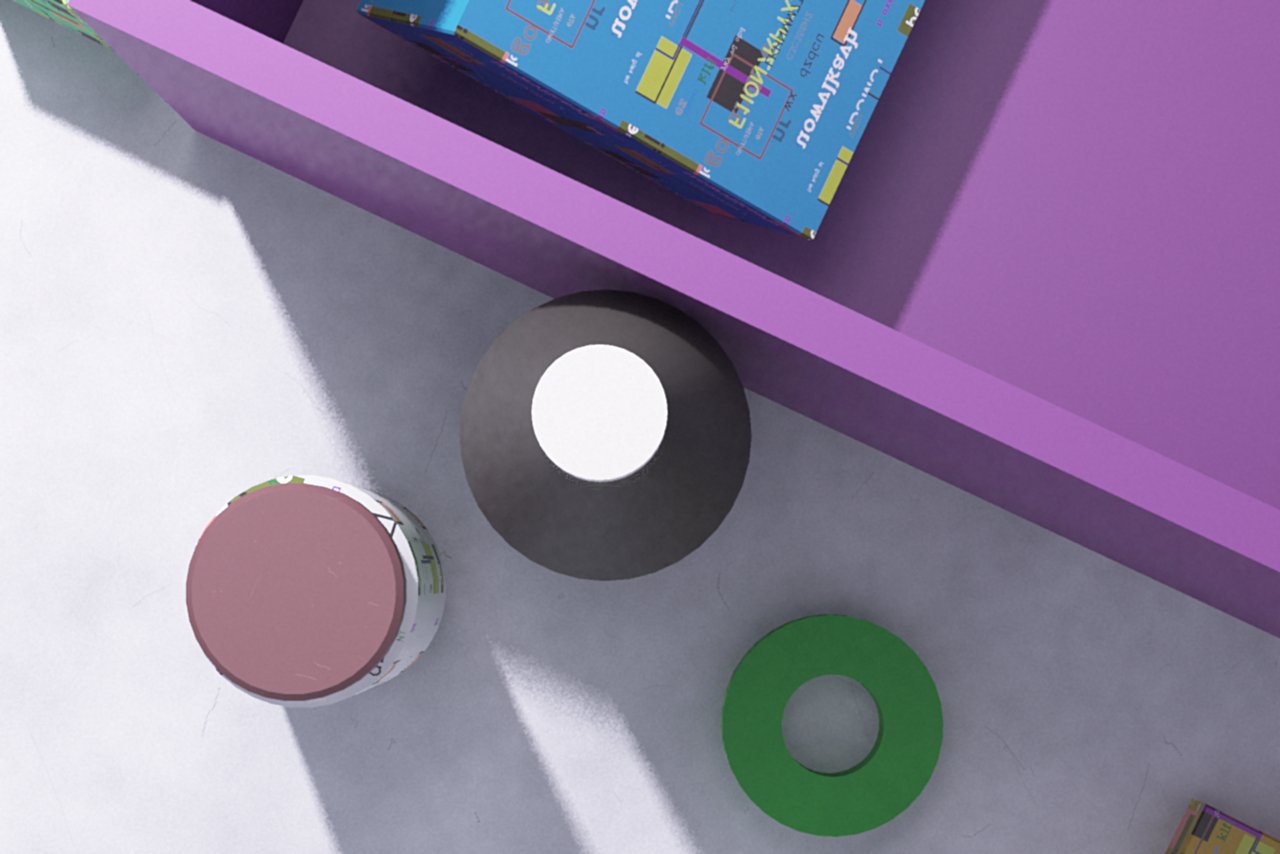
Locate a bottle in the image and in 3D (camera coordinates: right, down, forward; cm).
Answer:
(605, 435), at (-0.8, 0.2, 67.8)

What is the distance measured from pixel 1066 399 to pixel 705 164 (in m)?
0.154

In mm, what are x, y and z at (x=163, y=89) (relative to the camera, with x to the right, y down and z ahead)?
(-138, -98, 882)

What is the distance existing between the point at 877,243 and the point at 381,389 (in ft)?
0.545

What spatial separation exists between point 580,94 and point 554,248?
3.39 inches

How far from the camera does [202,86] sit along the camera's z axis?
2.671ft

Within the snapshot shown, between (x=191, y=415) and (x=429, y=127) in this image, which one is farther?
(x=191, y=415)

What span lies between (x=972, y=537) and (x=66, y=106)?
0.323 metres

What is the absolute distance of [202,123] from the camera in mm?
940

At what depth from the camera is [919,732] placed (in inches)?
37.62

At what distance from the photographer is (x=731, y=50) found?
0.900 m

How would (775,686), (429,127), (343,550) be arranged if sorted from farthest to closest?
1. (775,686)
2. (343,550)
3. (429,127)

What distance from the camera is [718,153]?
905 mm

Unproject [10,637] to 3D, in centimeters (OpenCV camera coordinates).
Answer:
(-20.2, 6.7, 97.6)

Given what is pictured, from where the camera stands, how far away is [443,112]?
3.218 feet

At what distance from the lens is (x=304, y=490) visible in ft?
2.725

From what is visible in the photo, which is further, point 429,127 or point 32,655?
point 32,655

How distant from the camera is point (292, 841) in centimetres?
97.3
